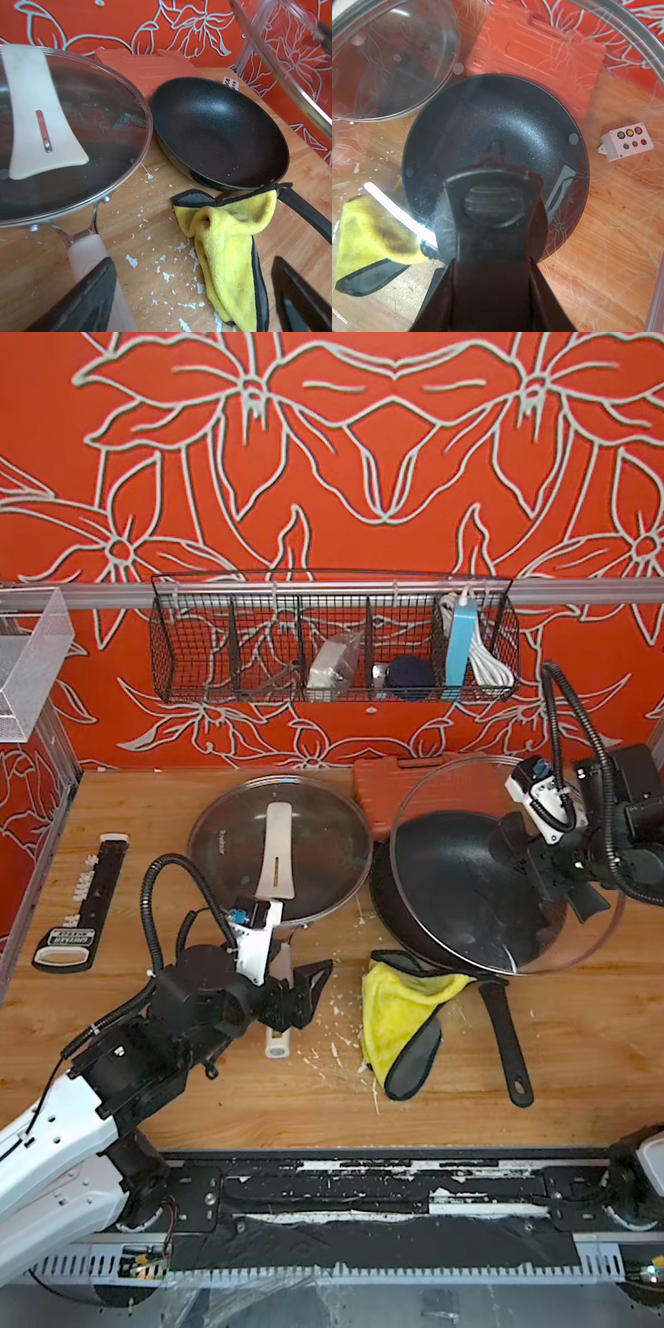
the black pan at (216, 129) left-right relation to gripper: Right.
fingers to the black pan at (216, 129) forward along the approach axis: 422 millimeters.
